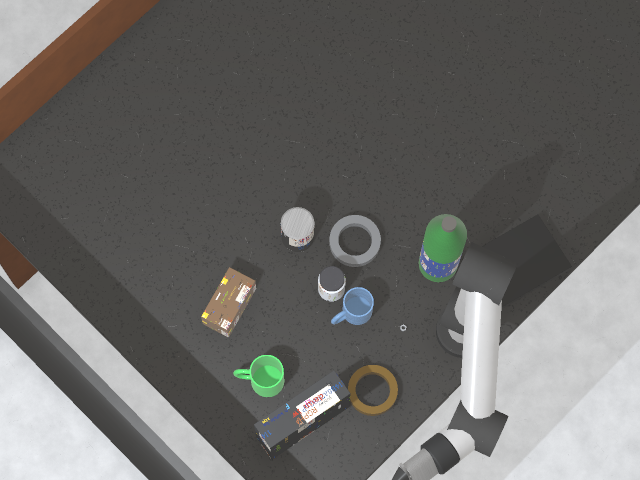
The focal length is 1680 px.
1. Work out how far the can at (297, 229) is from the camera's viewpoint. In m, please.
3.67 m
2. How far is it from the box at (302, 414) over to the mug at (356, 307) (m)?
0.33 m
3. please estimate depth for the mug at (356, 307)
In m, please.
3.73 m
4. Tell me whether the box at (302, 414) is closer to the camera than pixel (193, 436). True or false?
true
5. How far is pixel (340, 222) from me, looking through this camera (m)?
3.77 m
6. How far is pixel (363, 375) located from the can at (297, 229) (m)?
0.35 m
